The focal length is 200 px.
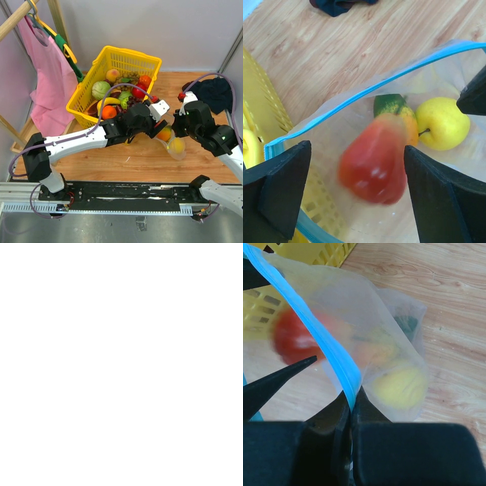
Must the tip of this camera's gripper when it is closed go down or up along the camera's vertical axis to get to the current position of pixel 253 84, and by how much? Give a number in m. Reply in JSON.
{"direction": "up", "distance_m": 0.072}

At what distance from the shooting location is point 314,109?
40.6 cm

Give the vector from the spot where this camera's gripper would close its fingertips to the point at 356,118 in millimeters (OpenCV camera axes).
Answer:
(-11, -26, 242)

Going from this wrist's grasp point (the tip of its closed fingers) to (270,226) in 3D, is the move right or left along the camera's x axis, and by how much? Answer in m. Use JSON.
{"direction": "left", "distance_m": 0.034}

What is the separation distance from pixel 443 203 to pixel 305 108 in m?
0.370

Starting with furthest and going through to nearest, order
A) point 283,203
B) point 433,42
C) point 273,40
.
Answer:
point 273,40 → point 433,42 → point 283,203

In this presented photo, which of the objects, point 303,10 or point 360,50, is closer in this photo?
point 360,50

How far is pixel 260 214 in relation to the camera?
7.4 centimetres

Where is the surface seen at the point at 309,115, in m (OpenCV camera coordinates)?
(-0.113, -0.012, 0.404)

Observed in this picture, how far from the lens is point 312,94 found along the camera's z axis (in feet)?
1.371

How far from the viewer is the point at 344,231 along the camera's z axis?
0.993 ft

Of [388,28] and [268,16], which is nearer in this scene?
[388,28]

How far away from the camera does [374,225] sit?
0.331m

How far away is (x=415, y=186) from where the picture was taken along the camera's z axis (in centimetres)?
12.0

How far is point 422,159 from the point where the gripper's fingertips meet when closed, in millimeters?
54

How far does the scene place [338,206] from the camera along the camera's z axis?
347mm

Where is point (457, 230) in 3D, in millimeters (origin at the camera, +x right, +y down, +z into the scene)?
(33, 39, 71)

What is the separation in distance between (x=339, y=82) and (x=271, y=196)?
35.3 cm

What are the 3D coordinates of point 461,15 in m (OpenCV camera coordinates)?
(0.206, -0.225, 0.426)

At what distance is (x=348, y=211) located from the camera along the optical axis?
0.343 m

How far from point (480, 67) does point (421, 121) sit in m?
0.193

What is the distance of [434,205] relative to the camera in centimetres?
9.0

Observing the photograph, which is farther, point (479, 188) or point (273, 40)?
point (273, 40)

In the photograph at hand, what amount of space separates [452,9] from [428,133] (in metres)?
0.307

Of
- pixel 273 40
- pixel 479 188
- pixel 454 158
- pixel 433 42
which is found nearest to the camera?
pixel 479 188

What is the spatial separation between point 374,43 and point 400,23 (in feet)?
0.242

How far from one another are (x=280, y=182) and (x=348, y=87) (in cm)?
33.5
